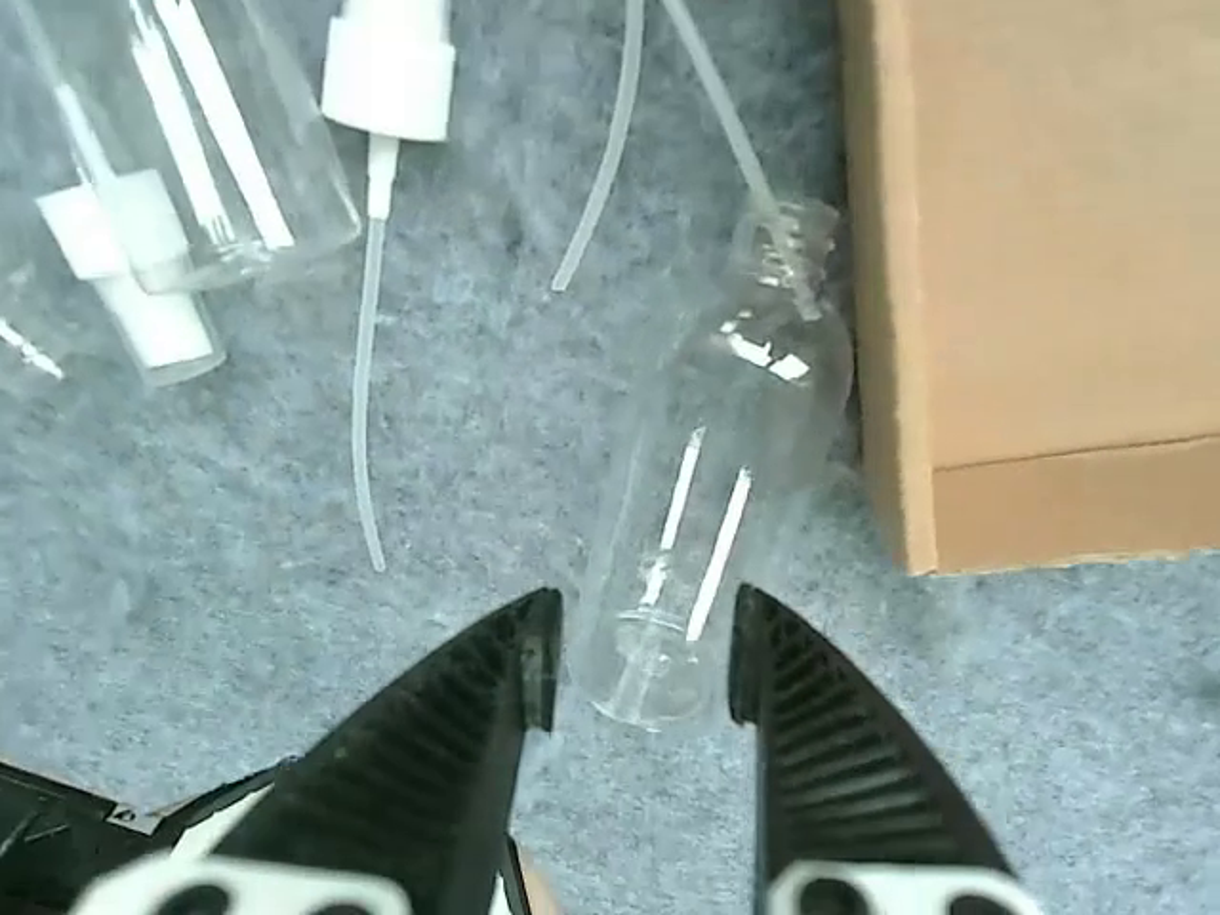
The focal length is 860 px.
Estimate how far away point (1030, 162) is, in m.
0.174
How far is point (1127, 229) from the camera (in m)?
0.178
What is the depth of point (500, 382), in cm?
20.0
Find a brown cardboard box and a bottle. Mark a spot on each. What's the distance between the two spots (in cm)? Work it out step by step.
Brown cardboard box: at (1036, 138), depth: about 17.2 cm
Bottle: at (738, 410), depth: about 20.0 cm
Gap in the image plane: about 7.7 cm
Depth gap = 20.0 - 17.2 = 2.8 cm
Total distance = sqrt(gap in the image plane^2 + depth gap^2) = sqrt(7.7^2 + 2.8^2) = 8.2 cm
